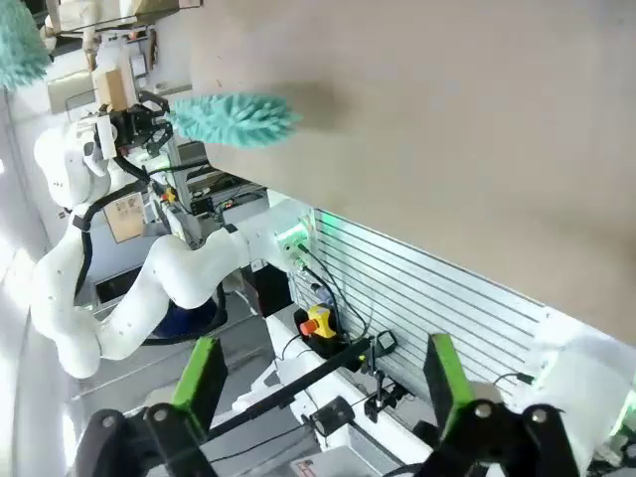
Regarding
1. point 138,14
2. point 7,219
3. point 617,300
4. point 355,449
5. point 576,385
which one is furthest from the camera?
point 7,219

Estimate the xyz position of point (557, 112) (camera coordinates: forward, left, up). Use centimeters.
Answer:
(23.3, -19.5, 10.8)

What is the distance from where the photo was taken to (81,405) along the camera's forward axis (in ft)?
10.951

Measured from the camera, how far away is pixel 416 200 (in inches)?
16.15

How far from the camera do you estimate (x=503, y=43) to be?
24.5cm

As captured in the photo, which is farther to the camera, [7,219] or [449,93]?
[7,219]

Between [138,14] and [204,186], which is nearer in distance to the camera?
[138,14]

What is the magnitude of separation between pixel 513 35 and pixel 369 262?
1.948 ft

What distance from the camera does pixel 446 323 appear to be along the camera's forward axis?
0.644 meters

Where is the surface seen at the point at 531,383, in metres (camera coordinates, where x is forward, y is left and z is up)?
(0.449, -0.321, -0.207)

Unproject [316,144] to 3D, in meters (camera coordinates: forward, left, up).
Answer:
(0.534, 0.003, 0.154)

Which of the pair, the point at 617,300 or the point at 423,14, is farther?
the point at 423,14

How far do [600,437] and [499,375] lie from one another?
279mm

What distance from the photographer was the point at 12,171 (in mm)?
3944

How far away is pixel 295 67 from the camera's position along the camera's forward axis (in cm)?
49.7

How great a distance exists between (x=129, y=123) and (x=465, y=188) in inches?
23.69

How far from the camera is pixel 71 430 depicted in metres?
2.800

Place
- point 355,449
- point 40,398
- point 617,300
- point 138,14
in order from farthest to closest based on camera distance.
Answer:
point 40,398 → point 355,449 → point 138,14 → point 617,300

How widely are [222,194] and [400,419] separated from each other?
2.308 m

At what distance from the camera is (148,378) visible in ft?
12.200

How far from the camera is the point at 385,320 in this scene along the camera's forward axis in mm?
815

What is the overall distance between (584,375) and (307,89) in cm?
55.1

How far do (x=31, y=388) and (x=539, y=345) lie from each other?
3974 mm
